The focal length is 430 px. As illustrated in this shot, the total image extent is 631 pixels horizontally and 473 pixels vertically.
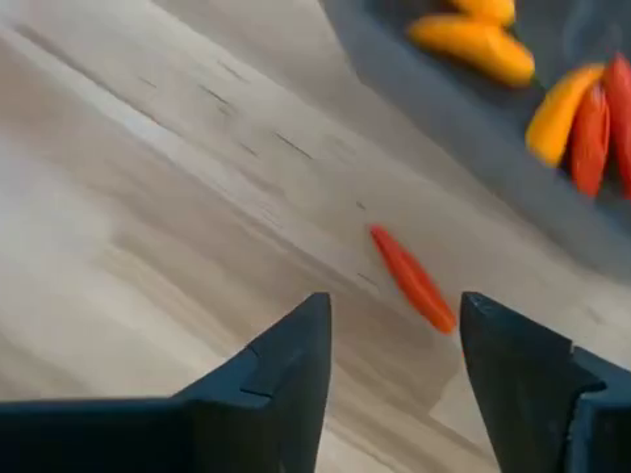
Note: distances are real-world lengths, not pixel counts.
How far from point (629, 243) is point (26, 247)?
283 millimetres

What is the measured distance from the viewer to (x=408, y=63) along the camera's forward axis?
193 mm

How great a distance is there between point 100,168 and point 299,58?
10.8 centimetres

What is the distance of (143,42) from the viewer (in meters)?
0.212

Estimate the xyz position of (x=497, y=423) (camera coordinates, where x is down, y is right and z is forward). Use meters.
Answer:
(0.038, 0.036, 0.081)

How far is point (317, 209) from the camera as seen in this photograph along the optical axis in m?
0.200

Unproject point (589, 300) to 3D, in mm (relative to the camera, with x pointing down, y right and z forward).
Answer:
(29, 125, 181)

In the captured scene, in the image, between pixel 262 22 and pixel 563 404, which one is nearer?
pixel 563 404

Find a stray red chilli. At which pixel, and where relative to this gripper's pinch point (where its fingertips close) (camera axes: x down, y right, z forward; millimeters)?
[412,279], offset (0, 20, 80)

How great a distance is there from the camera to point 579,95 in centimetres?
16.8

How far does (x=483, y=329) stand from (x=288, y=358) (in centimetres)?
4.2

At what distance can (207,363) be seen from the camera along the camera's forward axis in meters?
0.208

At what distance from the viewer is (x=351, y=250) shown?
19.8 cm

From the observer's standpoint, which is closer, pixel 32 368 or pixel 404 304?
pixel 404 304

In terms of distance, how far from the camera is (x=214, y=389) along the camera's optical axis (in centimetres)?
6.2

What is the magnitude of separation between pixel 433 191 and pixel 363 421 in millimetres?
112

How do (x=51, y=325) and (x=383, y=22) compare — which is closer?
(x=383, y=22)

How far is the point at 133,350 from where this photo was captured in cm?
21.3
